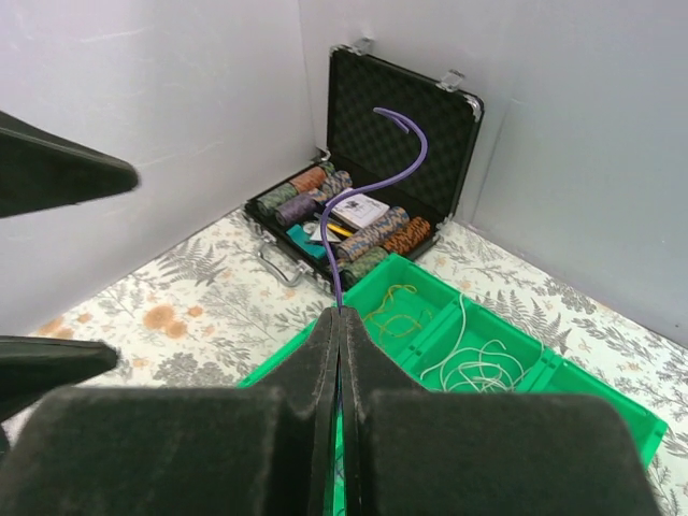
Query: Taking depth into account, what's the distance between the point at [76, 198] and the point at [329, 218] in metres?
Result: 0.558 metres.
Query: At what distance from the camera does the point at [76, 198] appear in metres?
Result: 0.199 metres.
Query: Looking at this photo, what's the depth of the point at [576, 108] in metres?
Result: 0.521 metres.
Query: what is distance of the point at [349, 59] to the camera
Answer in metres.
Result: 0.691 metres.
